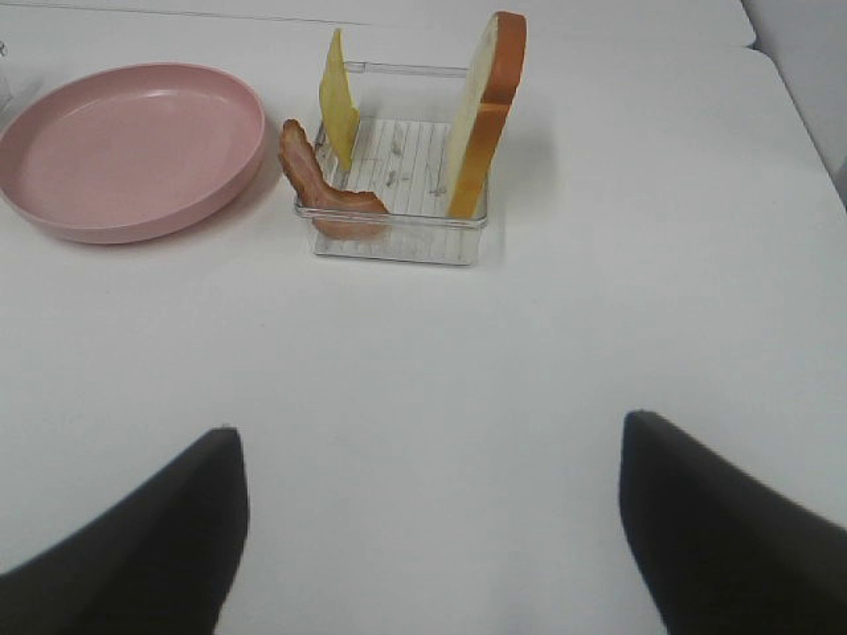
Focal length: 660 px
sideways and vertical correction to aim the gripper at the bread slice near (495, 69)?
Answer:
Shift 5.2 cm to the right and 5.5 cm up.
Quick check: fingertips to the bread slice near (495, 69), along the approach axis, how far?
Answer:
33.4 cm forward.
